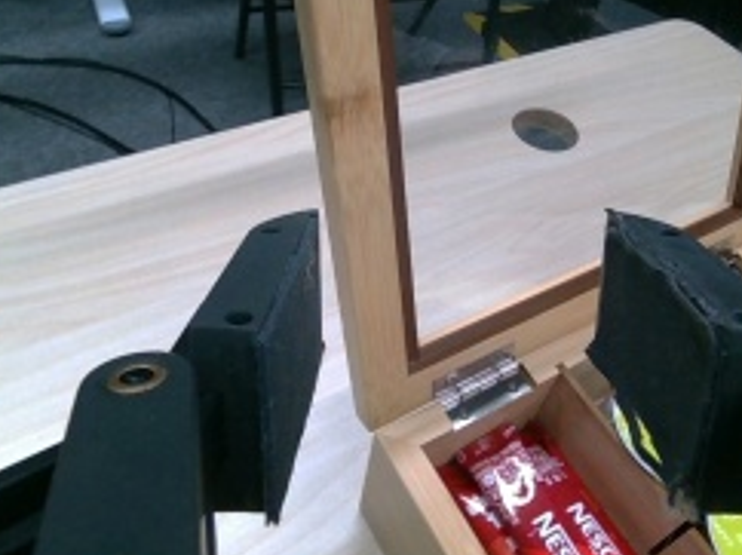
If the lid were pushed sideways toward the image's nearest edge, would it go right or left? right
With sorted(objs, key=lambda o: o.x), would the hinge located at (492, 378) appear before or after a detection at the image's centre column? after
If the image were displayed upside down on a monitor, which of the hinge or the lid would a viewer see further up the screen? the hinge
